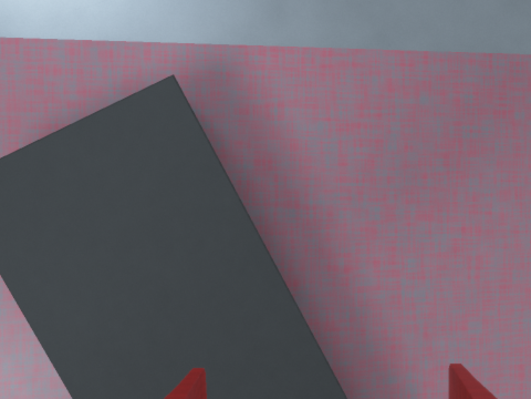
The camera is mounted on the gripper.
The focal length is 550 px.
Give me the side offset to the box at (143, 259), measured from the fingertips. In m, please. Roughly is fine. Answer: Left by 0.08 m
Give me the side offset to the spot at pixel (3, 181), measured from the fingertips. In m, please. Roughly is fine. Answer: Left by 0.13 m
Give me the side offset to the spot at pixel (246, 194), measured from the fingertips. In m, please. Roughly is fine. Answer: Left by 0.04 m
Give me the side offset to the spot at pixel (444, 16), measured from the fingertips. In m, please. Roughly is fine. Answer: Right by 0.07 m
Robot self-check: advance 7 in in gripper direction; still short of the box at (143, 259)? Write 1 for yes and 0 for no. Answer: 0
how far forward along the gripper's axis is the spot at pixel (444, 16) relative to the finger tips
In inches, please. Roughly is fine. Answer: 7 in
